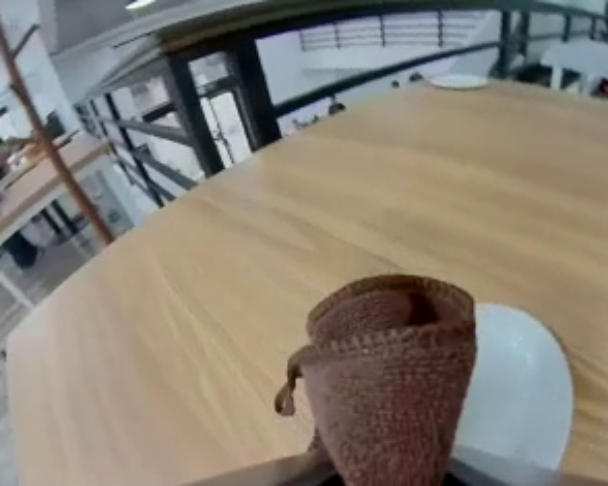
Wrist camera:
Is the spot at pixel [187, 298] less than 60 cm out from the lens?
Yep.
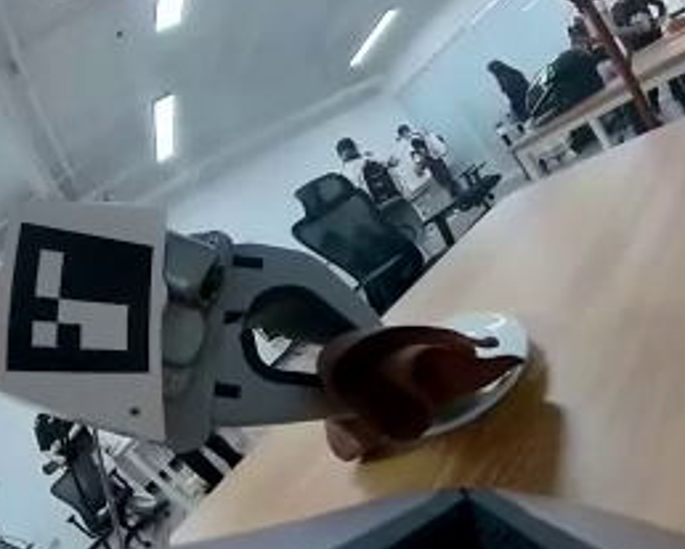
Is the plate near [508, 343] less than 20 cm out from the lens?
Nope.
